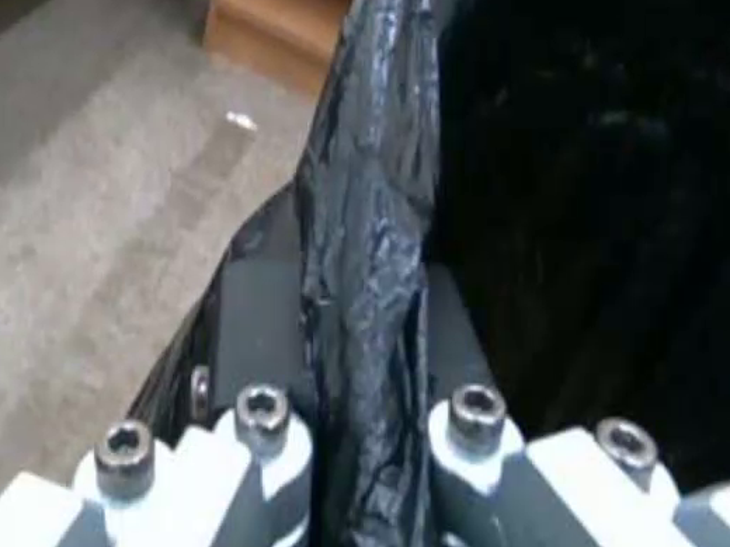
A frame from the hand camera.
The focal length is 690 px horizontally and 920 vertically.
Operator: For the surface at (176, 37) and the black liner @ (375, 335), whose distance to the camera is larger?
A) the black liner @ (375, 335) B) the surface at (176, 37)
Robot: B
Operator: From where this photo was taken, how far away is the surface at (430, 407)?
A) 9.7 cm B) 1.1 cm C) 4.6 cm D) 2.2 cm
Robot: A
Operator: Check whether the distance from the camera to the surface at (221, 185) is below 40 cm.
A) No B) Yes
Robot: A
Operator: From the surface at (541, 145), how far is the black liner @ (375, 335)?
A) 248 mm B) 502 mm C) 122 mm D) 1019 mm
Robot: C
